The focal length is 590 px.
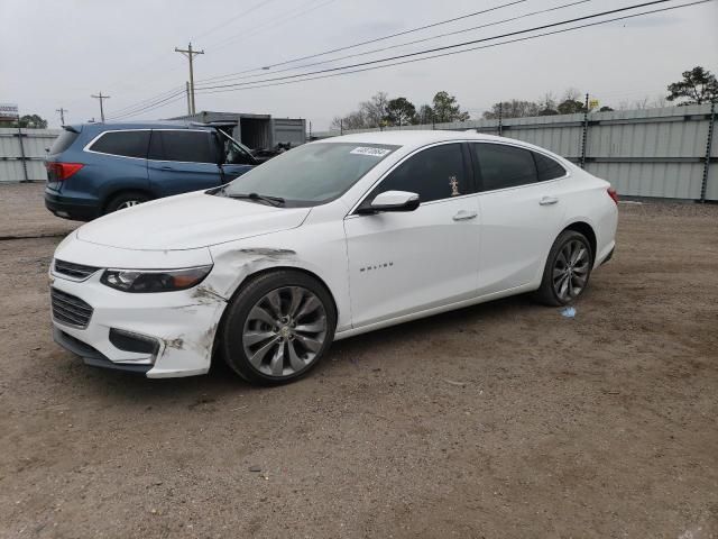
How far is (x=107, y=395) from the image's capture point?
3705 mm

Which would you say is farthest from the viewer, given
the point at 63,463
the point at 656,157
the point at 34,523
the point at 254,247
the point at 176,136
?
the point at 656,157

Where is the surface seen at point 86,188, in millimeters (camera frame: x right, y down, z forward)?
(-3672, -1098, 8031)

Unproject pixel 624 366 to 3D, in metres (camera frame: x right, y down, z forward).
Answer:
(1.88, 0.69, 4.21)

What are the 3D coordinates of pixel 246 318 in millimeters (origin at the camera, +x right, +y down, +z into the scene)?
(-670, 290, 3535)

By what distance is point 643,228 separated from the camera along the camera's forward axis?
10805 millimetres

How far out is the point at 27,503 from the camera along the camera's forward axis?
2623mm

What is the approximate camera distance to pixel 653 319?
17.3 feet

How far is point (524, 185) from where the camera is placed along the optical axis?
5164 millimetres

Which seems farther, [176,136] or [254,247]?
[176,136]

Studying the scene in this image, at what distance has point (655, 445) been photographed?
317 centimetres

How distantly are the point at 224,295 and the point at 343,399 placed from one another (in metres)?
0.97

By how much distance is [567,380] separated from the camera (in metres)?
3.99

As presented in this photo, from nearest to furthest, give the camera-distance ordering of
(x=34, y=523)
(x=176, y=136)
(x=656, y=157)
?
(x=34, y=523) < (x=176, y=136) < (x=656, y=157)

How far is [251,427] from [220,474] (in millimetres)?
462

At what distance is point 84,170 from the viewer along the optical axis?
8.02m

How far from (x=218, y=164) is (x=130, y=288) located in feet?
19.6

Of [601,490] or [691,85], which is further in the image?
[691,85]

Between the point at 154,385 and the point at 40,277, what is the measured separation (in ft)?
12.2

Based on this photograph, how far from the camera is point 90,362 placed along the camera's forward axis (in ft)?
11.3

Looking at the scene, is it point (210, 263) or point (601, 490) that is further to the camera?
point (210, 263)

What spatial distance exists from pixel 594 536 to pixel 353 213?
2.37 meters

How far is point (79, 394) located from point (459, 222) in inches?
114
